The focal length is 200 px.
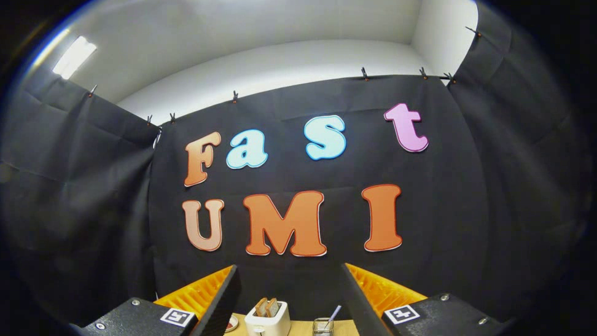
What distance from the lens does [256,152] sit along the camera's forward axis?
88.9cm

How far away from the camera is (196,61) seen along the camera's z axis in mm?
1727

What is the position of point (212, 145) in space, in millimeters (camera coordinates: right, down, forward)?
(-453, -145, 992)

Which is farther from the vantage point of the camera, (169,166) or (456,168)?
(169,166)

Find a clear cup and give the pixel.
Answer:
(322, 330)

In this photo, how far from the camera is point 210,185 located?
2.968ft

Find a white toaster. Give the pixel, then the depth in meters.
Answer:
(268, 324), 0.424 meters

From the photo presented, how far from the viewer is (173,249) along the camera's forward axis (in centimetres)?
85.4

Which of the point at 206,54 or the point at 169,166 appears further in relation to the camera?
the point at 206,54

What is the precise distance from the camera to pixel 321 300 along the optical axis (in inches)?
24.25

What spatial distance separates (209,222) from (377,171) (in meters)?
0.777

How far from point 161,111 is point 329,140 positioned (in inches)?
72.98

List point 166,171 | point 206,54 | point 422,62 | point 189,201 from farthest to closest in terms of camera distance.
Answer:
point 206,54 > point 422,62 > point 166,171 > point 189,201

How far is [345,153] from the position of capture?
2.571 ft

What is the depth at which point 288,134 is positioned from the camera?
2.886 ft

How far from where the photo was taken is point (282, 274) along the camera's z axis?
0.684m

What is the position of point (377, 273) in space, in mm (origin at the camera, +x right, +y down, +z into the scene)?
(300, 439, 607)

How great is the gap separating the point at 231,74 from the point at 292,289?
192.3cm

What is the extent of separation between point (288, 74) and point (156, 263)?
184.3cm
